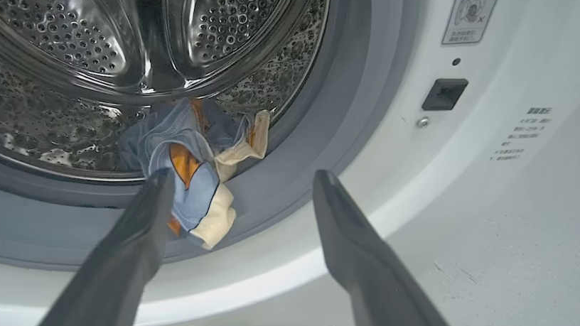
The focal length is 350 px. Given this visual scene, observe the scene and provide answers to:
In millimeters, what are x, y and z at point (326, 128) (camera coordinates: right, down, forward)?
(24, -23, 235)

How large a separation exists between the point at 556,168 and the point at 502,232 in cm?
34.6

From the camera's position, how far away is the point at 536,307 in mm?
692

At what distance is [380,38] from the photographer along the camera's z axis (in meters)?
0.176

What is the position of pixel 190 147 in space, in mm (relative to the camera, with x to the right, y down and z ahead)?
(-82, -12, 281)

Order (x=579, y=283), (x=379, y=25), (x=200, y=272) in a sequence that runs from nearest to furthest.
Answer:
(x=379, y=25)
(x=200, y=272)
(x=579, y=283)

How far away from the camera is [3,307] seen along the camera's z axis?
27.8 cm

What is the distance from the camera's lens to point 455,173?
0.261 meters

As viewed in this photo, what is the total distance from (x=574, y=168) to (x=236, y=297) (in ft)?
3.493

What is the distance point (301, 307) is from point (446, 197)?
193mm

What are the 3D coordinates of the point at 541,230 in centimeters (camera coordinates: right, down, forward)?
(55.7, 14.9, 82.9)

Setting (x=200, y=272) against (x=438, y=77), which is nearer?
(x=438, y=77)

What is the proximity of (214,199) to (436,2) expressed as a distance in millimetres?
188

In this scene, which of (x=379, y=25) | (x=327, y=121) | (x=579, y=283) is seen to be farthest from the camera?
(x=579, y=283)

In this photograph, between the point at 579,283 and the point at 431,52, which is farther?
the point at 579,283

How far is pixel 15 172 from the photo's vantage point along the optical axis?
10.44 inches

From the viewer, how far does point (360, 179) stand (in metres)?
0.272

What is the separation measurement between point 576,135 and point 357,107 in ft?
4.030

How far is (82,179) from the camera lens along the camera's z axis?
0.961 feet

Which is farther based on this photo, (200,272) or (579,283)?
(579,283)

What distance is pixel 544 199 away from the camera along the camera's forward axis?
35.59 inches

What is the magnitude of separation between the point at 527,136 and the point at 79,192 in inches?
13.55

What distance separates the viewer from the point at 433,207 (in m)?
0.285
